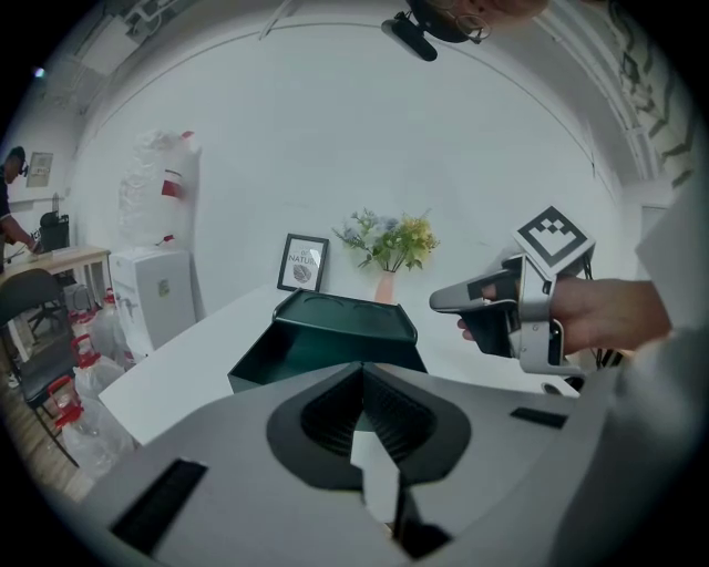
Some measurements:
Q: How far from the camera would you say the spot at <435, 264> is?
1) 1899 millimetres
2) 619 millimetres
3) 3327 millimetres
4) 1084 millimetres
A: 2) 619 millimetres
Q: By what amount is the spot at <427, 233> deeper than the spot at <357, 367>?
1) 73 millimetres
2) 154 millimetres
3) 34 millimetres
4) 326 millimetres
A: 4) 326 millimetres
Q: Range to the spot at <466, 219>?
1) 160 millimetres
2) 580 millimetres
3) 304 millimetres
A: 2) 580 millimetres
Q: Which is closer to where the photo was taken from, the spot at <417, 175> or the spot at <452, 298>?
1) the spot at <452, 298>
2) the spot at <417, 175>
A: 1) the spot at <452, 298>
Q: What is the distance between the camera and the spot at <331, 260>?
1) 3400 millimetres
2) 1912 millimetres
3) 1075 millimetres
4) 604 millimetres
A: 4) 604 millimetres
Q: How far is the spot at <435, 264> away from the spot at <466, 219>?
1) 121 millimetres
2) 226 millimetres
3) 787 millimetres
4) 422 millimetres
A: 2) 226 millimetres
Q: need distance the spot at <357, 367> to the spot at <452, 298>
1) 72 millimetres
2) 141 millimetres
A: 2) 141 millimetres
